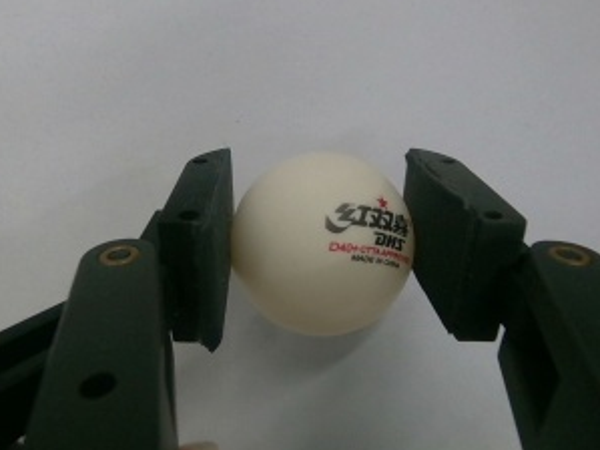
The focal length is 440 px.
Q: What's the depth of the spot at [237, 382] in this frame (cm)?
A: 10.8 cm
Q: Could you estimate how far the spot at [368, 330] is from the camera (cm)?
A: 11.7 cm
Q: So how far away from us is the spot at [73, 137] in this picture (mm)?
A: 122 mm
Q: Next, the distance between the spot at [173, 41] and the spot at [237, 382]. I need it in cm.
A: 10.4 cm
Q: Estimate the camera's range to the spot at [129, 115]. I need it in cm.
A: 12.7 cm
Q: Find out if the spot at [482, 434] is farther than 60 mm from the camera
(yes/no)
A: Yes
